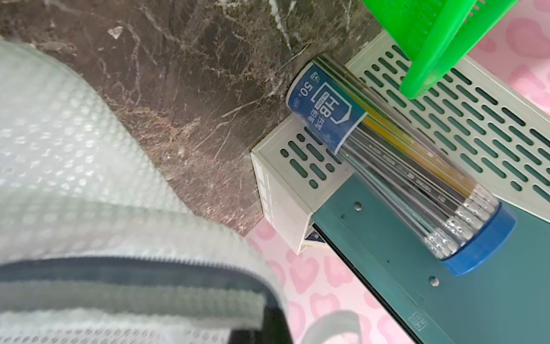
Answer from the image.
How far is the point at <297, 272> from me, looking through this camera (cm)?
76.3 cm
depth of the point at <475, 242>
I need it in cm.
28.4 cm
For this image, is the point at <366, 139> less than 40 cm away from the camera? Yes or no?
Yes
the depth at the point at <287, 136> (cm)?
38.6 cm
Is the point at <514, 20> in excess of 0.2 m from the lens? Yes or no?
Yes
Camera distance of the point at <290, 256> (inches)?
30.3 in
